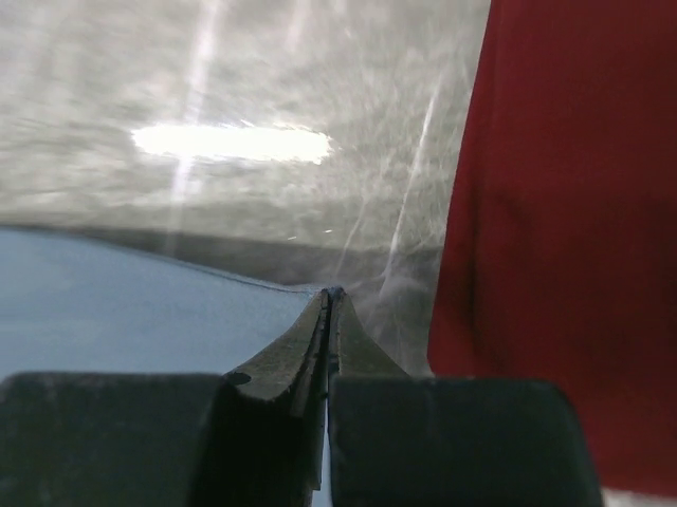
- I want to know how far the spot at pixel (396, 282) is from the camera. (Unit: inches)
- The spot at pixel (396, 282) sits about 8.1 inches away.
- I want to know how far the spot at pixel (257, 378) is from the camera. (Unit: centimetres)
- 7.6 centimetres from the camera.
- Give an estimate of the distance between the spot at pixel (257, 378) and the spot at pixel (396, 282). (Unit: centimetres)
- Roughly 13.7 centimetres in a straight line.
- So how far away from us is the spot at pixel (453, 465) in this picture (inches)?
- Its depth is about 1.2 inches.
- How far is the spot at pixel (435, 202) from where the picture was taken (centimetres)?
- Maybe 19.2 centimetres.
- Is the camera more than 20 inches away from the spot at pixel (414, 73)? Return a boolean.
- False
